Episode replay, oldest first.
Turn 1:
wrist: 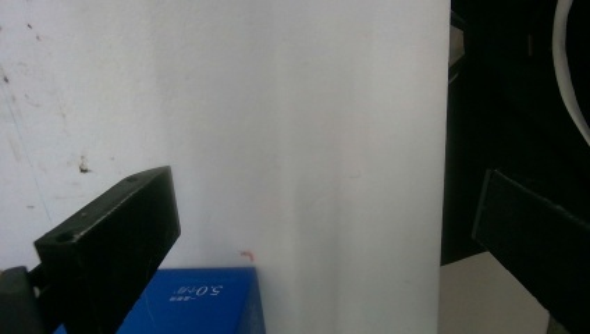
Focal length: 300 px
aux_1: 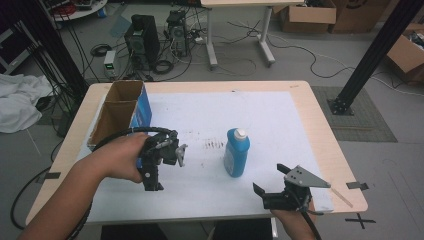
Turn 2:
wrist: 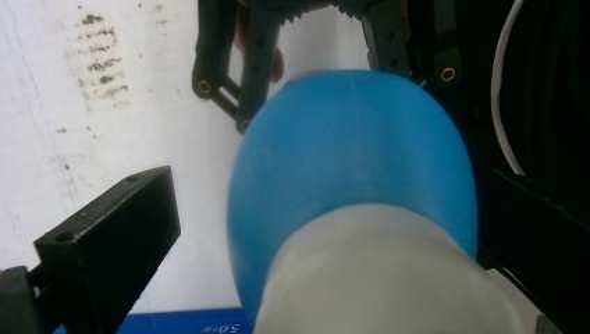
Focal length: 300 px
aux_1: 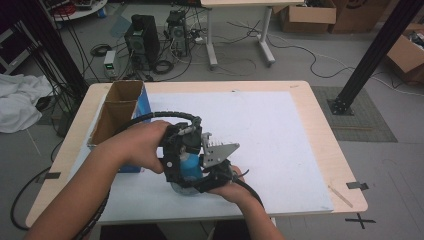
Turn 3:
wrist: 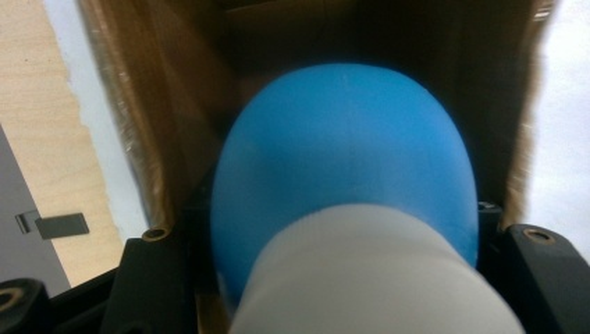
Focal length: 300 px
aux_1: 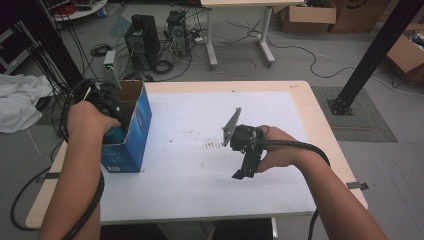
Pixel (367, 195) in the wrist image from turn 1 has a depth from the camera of 8 inches.
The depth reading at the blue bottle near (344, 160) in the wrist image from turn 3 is 3 inches.
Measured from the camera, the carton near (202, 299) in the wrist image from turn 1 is 8 inches away.
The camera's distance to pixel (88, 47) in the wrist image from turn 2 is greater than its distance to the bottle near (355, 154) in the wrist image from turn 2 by 6 inches.
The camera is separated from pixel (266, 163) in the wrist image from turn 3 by 3 inches.
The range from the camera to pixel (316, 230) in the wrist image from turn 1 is 9 inches.
